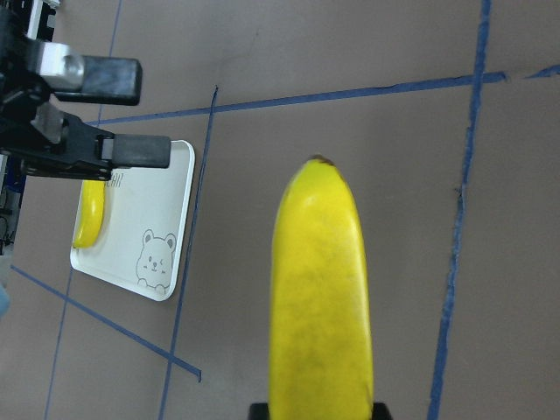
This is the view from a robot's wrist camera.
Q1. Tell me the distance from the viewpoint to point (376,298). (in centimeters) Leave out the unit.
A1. 42.8

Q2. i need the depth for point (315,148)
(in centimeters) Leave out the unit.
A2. 50.8

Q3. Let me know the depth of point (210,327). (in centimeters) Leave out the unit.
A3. 58.5

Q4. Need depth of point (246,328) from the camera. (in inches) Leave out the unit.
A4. 21.3

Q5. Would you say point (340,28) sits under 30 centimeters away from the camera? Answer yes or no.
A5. No.

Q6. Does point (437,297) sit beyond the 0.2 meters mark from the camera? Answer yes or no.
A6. Yes.

